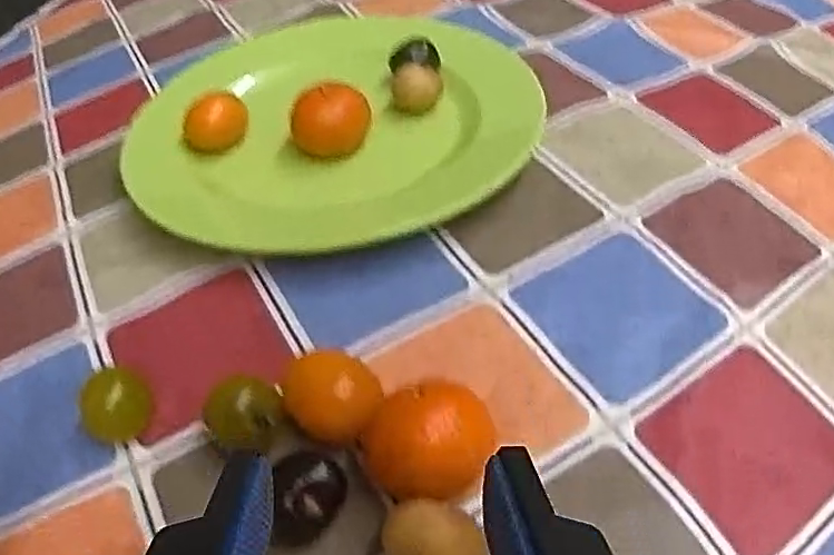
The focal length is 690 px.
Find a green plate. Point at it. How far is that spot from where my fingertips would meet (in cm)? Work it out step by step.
Where the fingertips would meet: pixel (383, 470), depth ≈ 12.9 cm
Green plate: pixel (480, 172), depth ≈ 29.6 cm
Forward = object depth - fingertip depth = 29.6 - 12.9 = 16.7 cm
Right of the fingertips ≈ 4.4 cm
Down from the fingertips ≈ -8.4 cm
Total distance = √(forward² + right² + down²) = √(16.7² + 4.4² + (-8.4)²) = 19.2 cm
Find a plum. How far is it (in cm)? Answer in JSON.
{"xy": [307, 495], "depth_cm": 19.5}
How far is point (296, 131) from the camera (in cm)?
32.7
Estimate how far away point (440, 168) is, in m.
0.316
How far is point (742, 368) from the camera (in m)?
0.230
